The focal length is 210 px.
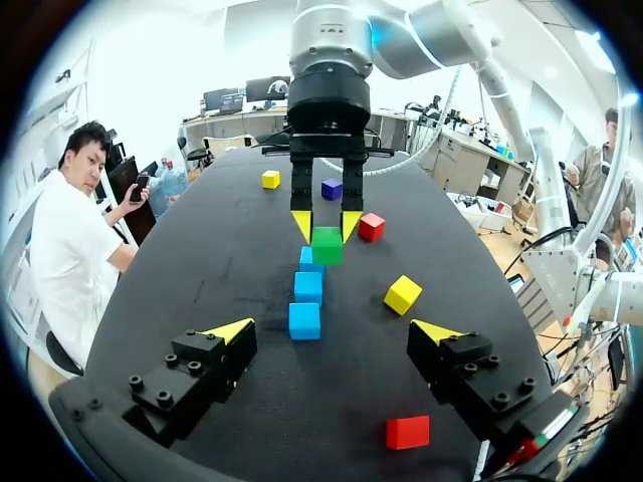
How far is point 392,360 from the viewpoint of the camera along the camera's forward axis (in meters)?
0.197

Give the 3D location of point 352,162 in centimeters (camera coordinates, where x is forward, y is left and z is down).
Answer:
(20.4, -2.1, -8.6)

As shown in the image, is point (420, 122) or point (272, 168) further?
point (420, 122)

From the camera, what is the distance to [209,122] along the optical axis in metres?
1.963

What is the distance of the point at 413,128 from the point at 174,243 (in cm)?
284.1

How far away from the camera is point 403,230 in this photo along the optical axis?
365mm

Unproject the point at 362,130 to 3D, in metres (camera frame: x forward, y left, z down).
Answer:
(0.174, -0.029, -0.107)

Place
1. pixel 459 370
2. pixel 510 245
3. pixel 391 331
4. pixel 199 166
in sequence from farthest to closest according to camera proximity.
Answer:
pixel 199 166 > pixel 510 245 > pixel 391 331 > pixel 459 370

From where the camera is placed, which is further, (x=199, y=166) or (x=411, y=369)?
(x=199, y=166)

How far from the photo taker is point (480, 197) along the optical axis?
69.63 inches

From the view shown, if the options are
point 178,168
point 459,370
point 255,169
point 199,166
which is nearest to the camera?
point 459,370

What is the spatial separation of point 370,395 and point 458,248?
0.297 meters

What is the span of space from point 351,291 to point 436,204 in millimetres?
335

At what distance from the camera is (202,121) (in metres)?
1.938

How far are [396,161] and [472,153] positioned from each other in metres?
1.499

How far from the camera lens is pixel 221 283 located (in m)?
0.254

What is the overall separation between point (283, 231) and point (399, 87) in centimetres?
300.9

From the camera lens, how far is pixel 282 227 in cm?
34.8

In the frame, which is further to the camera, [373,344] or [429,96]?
[429,96]

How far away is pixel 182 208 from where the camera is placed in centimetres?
38.0

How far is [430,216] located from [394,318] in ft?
0.873

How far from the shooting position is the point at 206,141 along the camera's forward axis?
4.382 feet

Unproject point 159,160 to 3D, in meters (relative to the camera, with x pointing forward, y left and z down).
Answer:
(1.689, 1.991, -0.992)
